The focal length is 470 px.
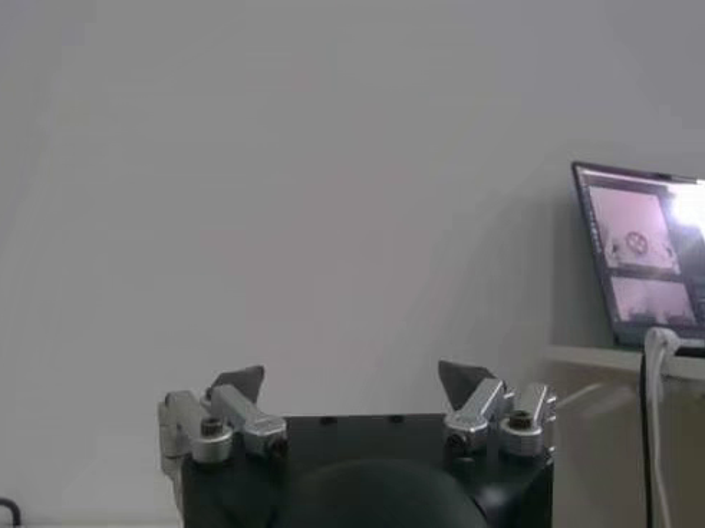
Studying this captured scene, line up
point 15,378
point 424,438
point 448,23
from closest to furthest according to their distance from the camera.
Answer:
point 424,438, point 15,378, point 448,23

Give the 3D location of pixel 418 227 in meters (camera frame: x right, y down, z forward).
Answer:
(0.092, -0.051, 0.665)

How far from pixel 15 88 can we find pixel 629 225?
0.822 m

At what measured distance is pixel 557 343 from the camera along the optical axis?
70.7cm

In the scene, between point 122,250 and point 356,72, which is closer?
point 122,250

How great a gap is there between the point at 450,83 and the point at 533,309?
353 millimetres

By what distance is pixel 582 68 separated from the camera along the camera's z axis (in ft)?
2.524

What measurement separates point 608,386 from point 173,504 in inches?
20.96

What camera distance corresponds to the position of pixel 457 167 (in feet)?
2.268

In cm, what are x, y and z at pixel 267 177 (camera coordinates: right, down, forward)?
(-11.1, -11.3, 61.6)

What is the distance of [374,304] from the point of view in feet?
2.088

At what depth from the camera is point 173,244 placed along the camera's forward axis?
0.576 m

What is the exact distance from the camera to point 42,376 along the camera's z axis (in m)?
0.525

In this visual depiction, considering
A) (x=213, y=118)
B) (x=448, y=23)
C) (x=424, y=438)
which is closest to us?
(x=424, y=438)

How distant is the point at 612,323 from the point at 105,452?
0.631 m

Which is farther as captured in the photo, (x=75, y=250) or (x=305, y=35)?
(x=305, y=35)

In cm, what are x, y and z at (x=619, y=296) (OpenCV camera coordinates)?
(34.7, 4.2, 62.0)

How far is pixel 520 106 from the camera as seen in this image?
0.730 m

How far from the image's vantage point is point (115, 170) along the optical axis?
0.567m

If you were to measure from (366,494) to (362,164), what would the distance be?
575mm

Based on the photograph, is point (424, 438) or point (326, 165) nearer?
point (424, 438)

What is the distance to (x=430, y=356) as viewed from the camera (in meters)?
0.650

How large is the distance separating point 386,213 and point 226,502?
1.831ft
